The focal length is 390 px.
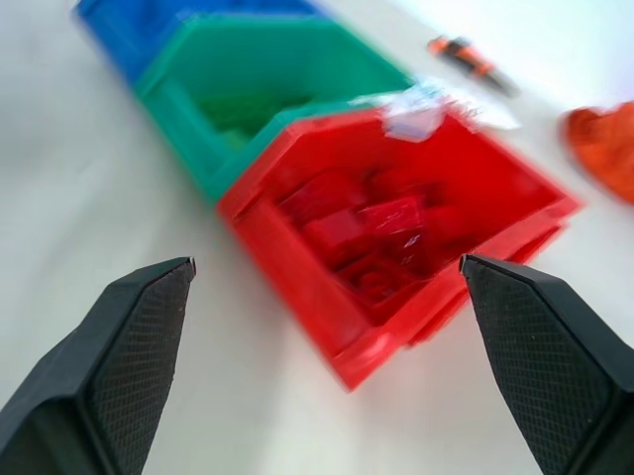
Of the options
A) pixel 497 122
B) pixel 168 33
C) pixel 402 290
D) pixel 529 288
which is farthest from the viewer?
pixel 497 122

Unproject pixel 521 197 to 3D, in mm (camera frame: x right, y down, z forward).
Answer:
(139, -26, 257)

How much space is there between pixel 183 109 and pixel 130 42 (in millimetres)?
85

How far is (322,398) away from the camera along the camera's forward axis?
0.19 metres

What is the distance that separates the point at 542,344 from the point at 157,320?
0.07 meters

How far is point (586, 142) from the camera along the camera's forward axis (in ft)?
1.56

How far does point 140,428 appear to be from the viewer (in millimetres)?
69

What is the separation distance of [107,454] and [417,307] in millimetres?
131

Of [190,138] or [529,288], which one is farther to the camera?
[190,138]

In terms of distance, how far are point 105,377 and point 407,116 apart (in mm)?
240

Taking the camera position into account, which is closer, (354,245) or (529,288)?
(529,288)

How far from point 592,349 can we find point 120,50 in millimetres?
321

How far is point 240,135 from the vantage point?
258 millimetres

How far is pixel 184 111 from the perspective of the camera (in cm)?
24.0

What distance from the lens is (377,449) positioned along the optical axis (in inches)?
7.20

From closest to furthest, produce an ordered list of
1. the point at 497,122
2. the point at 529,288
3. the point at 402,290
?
the point at 529,288
the point at 402,290
the point at 497,122

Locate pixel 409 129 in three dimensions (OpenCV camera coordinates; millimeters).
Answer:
(67, -73, 265)

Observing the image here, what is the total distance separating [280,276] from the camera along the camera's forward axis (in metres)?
0.20

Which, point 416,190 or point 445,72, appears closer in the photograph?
point 416,190

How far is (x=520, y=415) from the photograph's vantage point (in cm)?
7.7

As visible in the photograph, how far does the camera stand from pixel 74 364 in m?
0.06

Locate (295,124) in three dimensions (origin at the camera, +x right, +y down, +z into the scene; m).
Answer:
(-0.008, -0.059, 0.206)

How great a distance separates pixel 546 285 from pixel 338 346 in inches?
4.57
